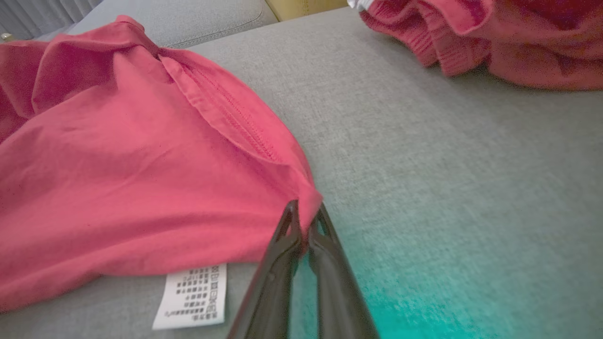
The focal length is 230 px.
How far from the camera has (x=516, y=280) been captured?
0.261 feet

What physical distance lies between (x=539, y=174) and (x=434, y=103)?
63 mm

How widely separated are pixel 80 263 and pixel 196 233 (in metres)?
0.054

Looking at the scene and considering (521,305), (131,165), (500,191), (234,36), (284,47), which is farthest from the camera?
(234,36)

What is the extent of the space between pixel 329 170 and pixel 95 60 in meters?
0.214

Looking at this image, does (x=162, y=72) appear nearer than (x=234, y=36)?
Yes

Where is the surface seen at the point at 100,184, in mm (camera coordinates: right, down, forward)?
(-109, -2, 122)

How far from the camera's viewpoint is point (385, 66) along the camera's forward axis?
165mm

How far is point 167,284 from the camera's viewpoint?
9.4 cm

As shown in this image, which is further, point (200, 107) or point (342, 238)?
point (200, 107)

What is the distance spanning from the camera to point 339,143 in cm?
12.6

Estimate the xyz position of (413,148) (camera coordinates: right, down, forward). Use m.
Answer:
(0.057, -0.021, 0.118)

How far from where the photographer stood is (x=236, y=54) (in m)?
0.214

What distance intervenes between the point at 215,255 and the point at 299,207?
0.041 meters

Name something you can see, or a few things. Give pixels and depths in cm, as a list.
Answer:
- red cloth (141, 174): 12.2 cm
- white care label (192, 296): 8.9 cm

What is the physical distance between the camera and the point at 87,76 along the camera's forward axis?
17.8 cm

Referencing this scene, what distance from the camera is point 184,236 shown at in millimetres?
101

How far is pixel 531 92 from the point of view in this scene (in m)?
0.131
